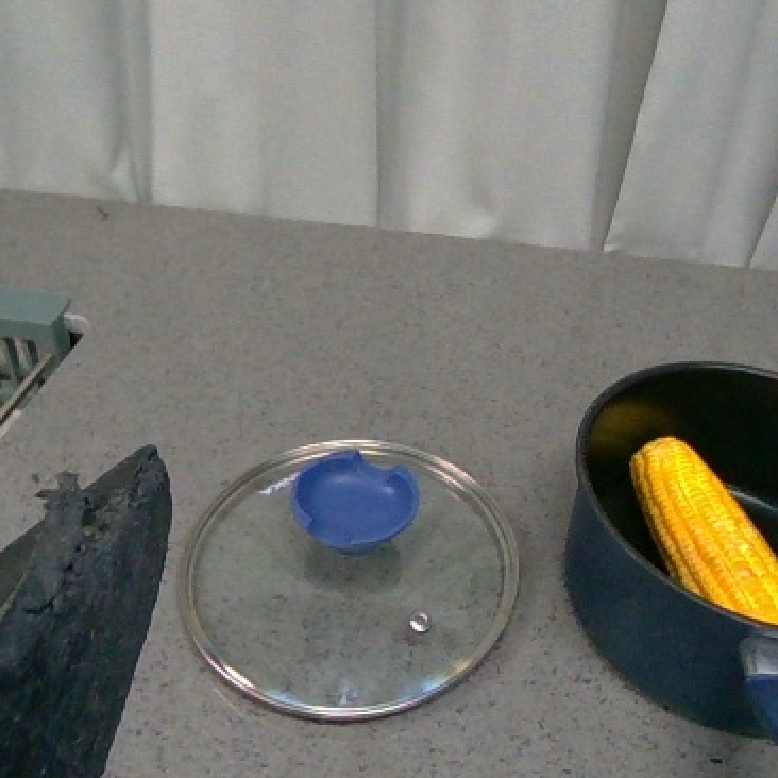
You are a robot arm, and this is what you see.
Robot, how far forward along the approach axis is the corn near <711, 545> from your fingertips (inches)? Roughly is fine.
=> 8 in
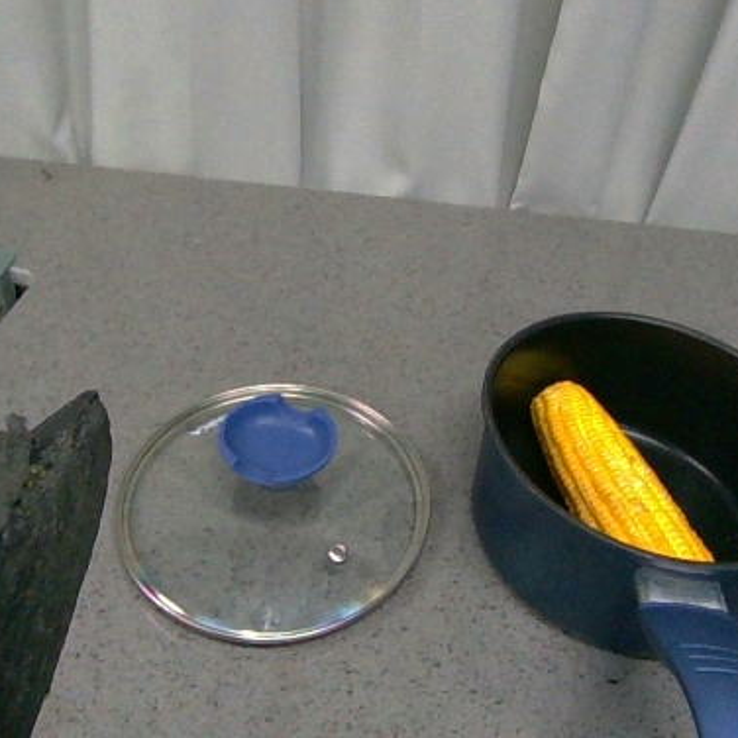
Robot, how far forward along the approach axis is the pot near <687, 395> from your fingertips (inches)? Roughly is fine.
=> 11 in
